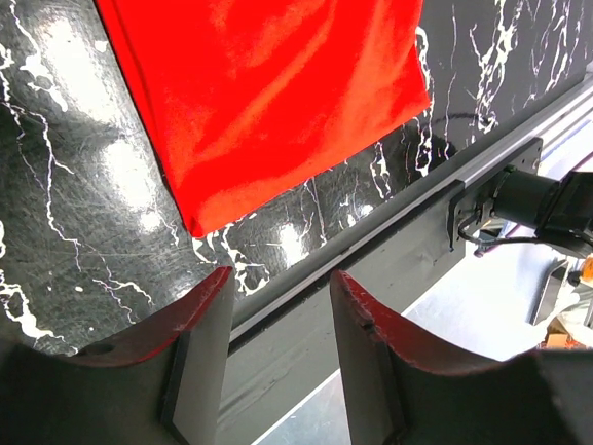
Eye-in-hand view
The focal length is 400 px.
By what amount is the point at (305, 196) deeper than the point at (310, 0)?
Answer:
Something like 81mm.
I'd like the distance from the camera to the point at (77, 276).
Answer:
Approximately 225mm.
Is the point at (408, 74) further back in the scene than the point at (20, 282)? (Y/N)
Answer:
Y
